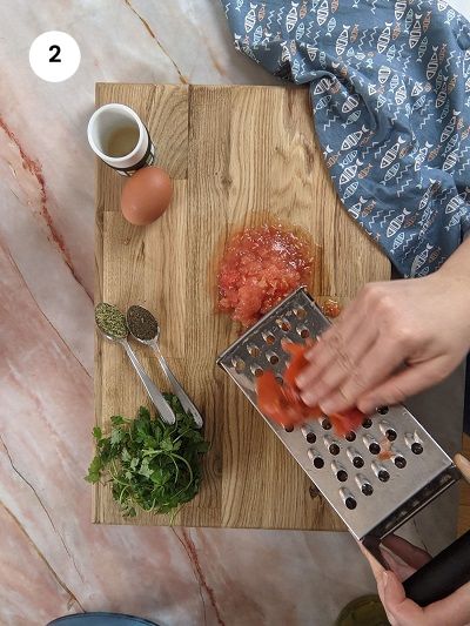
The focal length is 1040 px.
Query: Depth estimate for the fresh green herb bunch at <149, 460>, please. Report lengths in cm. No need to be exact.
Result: 92 cm from the camera.
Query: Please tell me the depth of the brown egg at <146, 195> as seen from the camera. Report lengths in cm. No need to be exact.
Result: I'd estimate 94 cm.
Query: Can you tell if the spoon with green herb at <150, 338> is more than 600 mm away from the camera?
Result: Yes.
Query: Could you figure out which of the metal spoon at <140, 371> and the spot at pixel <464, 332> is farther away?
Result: The farther one is the metal spoon at <140, 371>.
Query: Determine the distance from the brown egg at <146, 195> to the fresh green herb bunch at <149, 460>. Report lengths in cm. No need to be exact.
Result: roughly 24 cm
